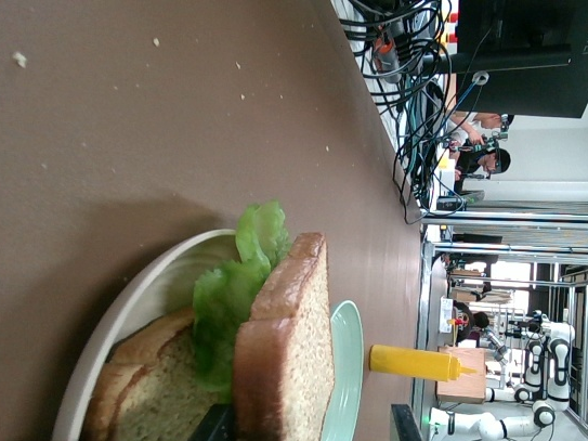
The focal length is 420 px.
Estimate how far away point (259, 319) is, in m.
0.16
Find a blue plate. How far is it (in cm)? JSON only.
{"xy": [348, 333], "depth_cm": 50.6}
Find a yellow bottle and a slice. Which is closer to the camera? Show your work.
Yellow bottle: at (393, 360), depth: about 73.5 cm
Slice: at (283, 360), depth: about 14.8 cm
Comparison: 14.8 < 73.5
Closer to the camera: slice
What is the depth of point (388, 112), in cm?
75.5
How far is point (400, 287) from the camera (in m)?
1.01
